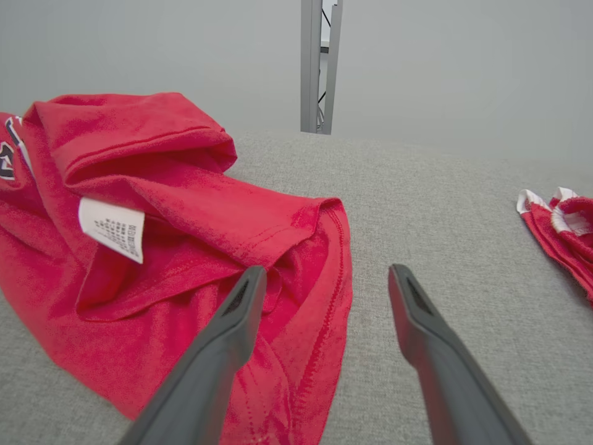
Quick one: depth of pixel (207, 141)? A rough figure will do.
approx. 8 inches
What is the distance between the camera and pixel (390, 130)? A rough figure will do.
approx. 24 inches
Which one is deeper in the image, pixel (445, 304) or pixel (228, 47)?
pixel (228, 47)
